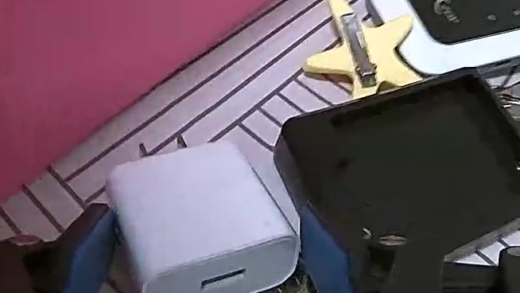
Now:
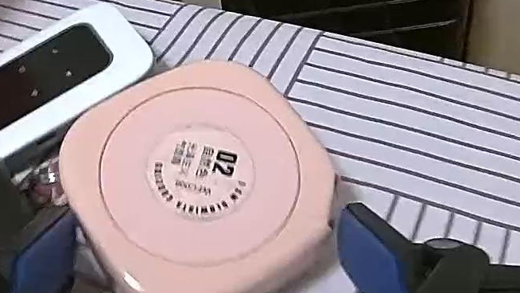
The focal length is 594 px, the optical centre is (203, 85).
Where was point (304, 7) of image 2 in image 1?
out of view
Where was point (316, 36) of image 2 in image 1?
out of view
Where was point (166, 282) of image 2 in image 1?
out of view
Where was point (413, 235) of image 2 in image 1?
out of view
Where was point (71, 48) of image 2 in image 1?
out of view
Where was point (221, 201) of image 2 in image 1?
out of view
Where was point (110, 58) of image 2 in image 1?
out of view
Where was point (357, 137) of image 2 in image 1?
out of view
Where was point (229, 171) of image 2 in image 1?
out of view
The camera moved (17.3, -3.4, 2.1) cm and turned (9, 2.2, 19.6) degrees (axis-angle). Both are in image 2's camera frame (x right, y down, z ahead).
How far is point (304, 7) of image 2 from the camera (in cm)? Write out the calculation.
In image 1: out of view, so can't triangulate
Depth ≈ 79.7 cm
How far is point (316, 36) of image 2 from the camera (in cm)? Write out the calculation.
In image 1: out of view, so can't triangulate
Depth ≈ 26.2 cm
